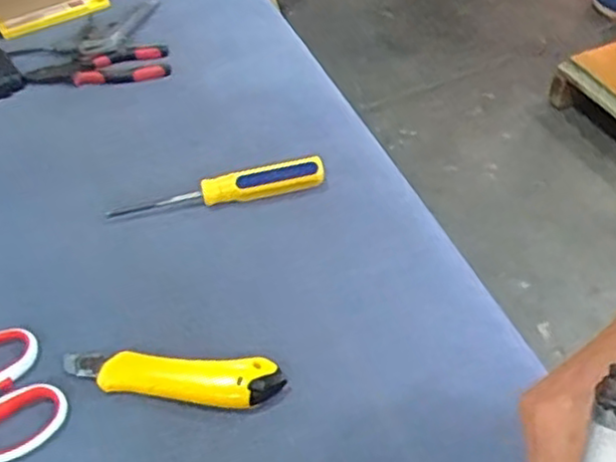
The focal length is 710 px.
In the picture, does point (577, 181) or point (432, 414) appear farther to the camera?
point (577, 181)

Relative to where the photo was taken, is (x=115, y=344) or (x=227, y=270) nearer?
(x=115, y=344)

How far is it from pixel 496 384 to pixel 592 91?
4.875 feet

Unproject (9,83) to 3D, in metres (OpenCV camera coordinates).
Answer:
(-0.329, -0.163, 0.784)

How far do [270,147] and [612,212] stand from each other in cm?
118.8

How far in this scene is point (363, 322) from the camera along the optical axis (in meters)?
0.572

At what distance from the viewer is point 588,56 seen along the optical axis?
1.821 m

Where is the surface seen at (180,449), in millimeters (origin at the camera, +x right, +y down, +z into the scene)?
(-90, 154, 503)

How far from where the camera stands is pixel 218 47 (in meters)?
0.852

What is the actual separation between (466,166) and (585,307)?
0.452 m

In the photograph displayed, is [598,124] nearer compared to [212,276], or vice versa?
[212,276]

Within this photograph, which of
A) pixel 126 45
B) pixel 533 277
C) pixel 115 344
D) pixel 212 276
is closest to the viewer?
pixel 115 344

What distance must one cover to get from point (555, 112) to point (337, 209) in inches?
54.23

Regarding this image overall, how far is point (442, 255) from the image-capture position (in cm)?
63.0

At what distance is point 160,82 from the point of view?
0.801 meters

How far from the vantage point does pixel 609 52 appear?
1833 mm

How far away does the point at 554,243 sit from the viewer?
1.612 m

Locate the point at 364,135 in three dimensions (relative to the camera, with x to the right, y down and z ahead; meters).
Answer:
(0.061, -0.103, 0.771)

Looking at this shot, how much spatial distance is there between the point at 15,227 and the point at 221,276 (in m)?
0.199

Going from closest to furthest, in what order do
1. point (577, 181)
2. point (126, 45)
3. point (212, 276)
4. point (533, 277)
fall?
point (212, 276) → point (126, 45) → point (533, 277) → point (577, 181)

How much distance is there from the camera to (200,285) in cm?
61.4

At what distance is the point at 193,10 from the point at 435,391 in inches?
22.67

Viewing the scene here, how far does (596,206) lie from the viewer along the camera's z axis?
5.502ft
